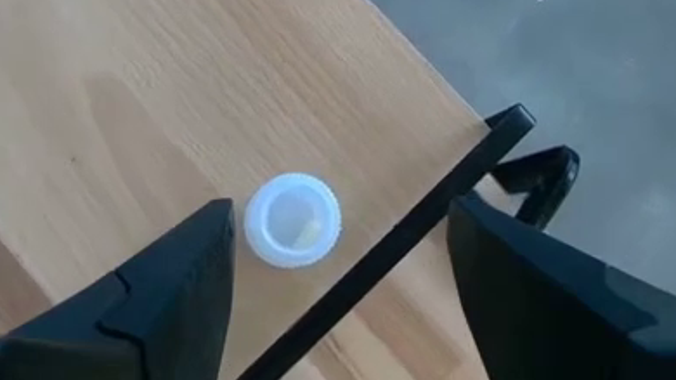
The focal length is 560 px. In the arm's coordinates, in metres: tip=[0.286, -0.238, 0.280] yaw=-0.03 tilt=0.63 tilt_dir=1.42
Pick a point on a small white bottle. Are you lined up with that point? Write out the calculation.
Small white bottle: at (290, 222)
Where the gripper would land if it went straight down: (307, 244)
Gap right in the image ≈ -0.005 m
Gap up in the image ≈ 0.007 m
Image right, in the arm's axes = (cos(yaw), sin(yaw)) = (cos(-0.03), sin(-0.03)) = (1.000, -0.030)
Image up, in the arm's axes = (-sin(yaw), cos(yaw)) = (0.030, 1.000)
Move = gap right × image right + gap up × image up = -0.005 × (1.000, -0.030) + 0.007 × (0.030, 1.000) = (-0.005, 0.007) m
New position = tip + move = (0.286, -0.238) + (-0.005, 0.007) = (0.281, -0.231) m
Distance to move = √((-0.005)² + 0.007²) = 0.009 m
Lined up (within 0.02 m)? 0.009 < 0.02, so yes
